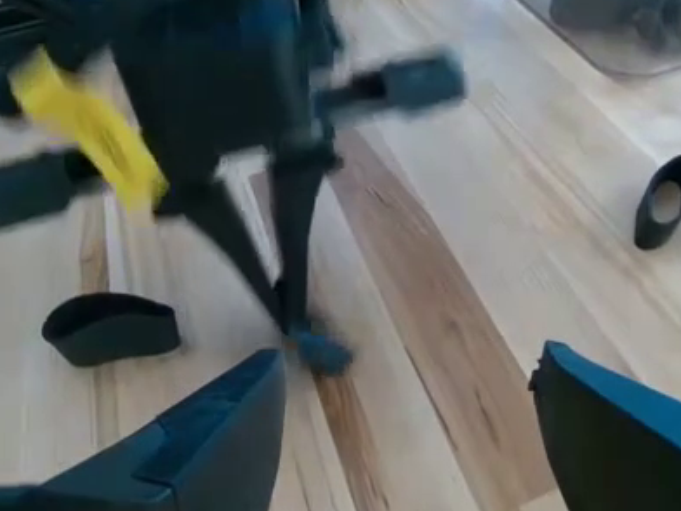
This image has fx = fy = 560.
As for pixel <442, 322> and pixel <492, 66>, the farther away is pixel <492, 66>.
In this photo, of pixel <414, 132> and pixel <317, 508>, the one closer to the camera is pixel <317, 508>.
In the comparison between pixel <277, 442> and pixel <489, 63>, the closer to the camera is pixel <277, 442>.
The picture puts pixel <277, 334> at a depth of 272 millimetres.
